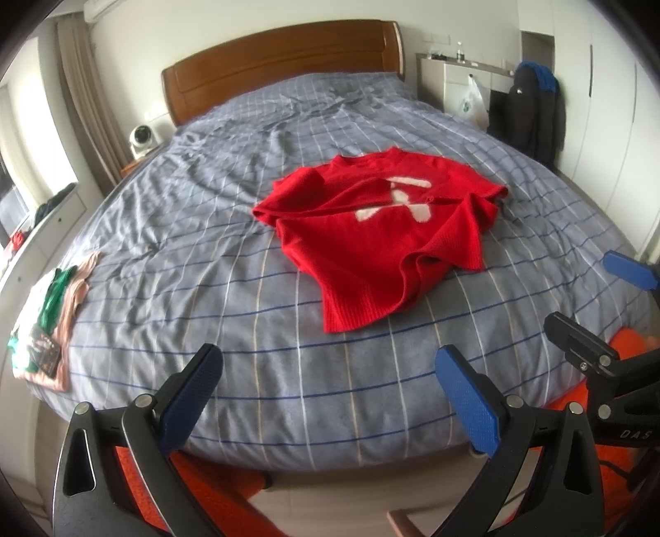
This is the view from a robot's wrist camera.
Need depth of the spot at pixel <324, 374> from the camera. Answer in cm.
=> 22.9
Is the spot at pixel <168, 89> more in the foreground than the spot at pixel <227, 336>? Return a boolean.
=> False
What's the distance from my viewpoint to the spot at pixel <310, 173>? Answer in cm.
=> 38.8
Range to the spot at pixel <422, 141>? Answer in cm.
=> 56.0
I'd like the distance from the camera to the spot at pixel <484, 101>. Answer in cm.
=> 121.2
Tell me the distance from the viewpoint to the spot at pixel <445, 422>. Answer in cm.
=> 19.2
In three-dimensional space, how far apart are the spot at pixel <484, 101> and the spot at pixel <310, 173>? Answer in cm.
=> 173.3
